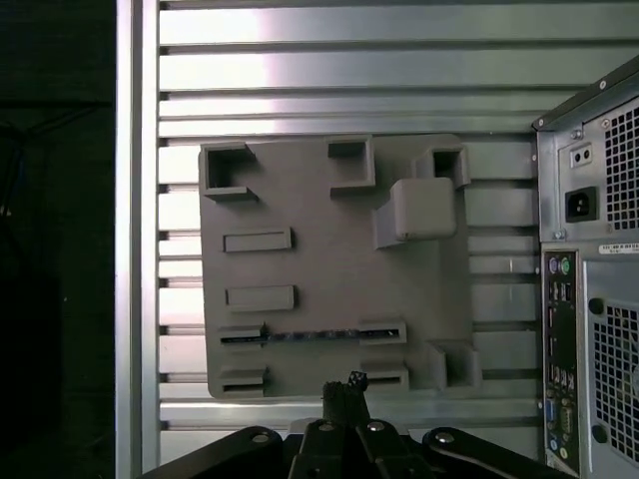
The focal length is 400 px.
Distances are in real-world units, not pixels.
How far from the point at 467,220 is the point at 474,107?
0.096 m

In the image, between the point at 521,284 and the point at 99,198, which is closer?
the point at 521,284

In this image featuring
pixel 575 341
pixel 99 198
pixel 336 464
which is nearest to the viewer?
pixel 336 464

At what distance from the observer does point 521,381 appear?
323 mm

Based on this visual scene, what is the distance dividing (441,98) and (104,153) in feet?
3.581

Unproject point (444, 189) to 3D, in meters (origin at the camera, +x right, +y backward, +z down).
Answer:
(0.059, -0.184, -0.026)

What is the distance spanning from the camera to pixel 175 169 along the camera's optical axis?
0.334 m

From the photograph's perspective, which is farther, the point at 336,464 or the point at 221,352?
the point at 221,352

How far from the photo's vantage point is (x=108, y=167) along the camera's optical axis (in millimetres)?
1132

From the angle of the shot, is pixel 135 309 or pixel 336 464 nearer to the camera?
pixel 336 464

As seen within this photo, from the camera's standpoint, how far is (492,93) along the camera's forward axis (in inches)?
13.08

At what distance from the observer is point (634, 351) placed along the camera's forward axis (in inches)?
8.77

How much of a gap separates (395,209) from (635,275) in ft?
0.493

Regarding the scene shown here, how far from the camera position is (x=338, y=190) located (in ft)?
0.969

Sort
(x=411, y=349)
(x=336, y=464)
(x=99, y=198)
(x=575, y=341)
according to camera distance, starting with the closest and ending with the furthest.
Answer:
(x=336, y=464) < (x=575, y=341) < (x=411, y=349) < (x=99, y=198)

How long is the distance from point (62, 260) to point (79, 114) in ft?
1.398

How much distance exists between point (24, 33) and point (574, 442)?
159.4 cm

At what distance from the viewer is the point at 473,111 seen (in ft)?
1.087

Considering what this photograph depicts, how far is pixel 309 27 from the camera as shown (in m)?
0.336

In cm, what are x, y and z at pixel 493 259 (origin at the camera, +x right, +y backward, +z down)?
(14.5, -32.8, 1.4)

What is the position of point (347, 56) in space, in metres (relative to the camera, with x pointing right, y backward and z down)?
(0.024, -0.334, -0.159)

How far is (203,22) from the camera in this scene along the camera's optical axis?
337 mm

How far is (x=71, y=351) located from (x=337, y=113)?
114.3 centimetres
